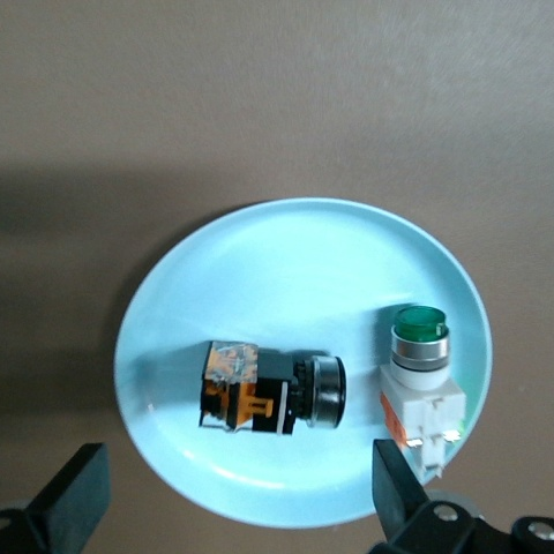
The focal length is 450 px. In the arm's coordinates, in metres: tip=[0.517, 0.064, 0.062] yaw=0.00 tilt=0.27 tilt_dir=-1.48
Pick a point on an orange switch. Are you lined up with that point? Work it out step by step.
Orange switch: at (271, 394)
Spot straight below the gripper: (245, 393)
Offset right in the picture ≈ 0.012 m
Offset up in the picture ≈ -0.002 m
Picture right, in the arm's axes = (cos(yaw), sin(yaw)) = (cos(0.00), sin(0.00)) = (1.000, 0.000)
Picture up, in the arm's axes = (-sin(yaw), cos(yaw)) = (0.000, 1.000)
Move = offset right * picture right + offset up * picture up = 0.012 * (1.000, 0.000) + (-0.002) * (0.000, 1.000) = (0.012, -0.002) m
New position = tip + move = (0.517, 0.064) + (0.012, -0.002) = (0.529, 0.062) m
Distance to move = sqrt(0.012^2 + (-0.002)^2) = 0.012 m
Lined up (within 0.02 m)? 0.012 < 0.02, so yes
